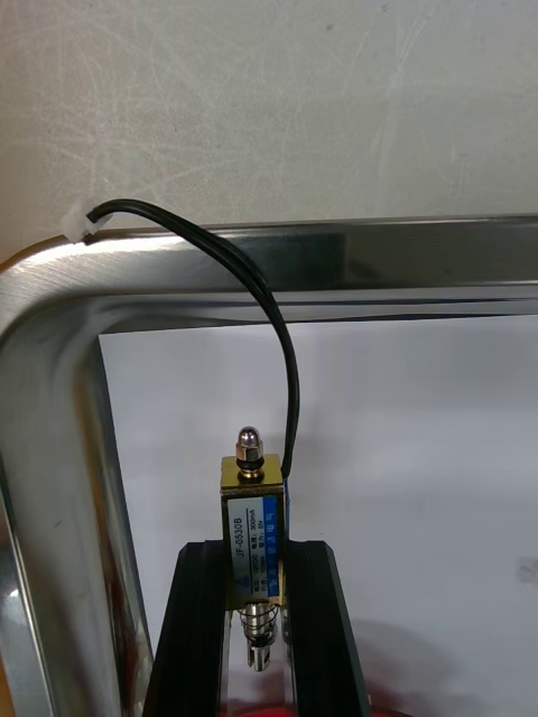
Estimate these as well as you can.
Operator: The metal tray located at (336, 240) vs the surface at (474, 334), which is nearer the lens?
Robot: Looks like the metal tray located at (336, 240).
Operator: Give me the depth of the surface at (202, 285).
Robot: Somewhere near 8.4 cm.
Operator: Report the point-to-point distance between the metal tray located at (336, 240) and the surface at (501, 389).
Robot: Close to 6.7 cm.
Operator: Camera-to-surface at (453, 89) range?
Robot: Estimated at 9.9 cm.
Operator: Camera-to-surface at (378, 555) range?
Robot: I'd estimate 12.9 cm.
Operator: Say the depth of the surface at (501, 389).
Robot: About 11.4 cm.
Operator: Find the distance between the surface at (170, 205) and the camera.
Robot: Its depth is about 10.9 cm.
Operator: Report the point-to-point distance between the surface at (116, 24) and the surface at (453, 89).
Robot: About 7.8 cm, straight-line.
